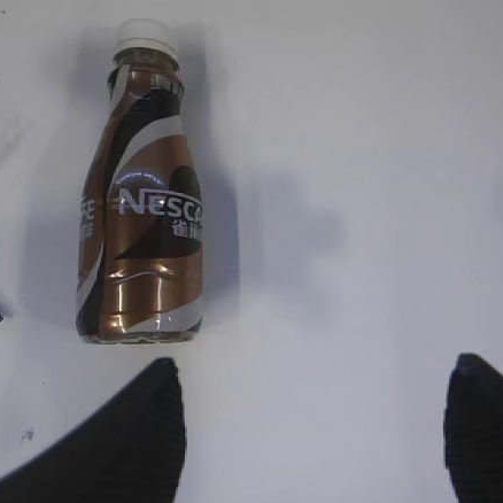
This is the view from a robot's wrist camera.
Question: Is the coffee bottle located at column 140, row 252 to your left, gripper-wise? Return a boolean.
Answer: true

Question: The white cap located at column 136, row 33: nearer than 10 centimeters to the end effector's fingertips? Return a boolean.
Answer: false

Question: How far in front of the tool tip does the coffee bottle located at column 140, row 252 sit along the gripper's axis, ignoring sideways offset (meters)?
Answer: 0.134

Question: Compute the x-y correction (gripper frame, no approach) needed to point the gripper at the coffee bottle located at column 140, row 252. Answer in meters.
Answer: left: 0.075 and down: 0.031

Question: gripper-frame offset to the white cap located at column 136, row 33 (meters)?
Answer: left: 0.085, up: 0.056 and forward: 0.211

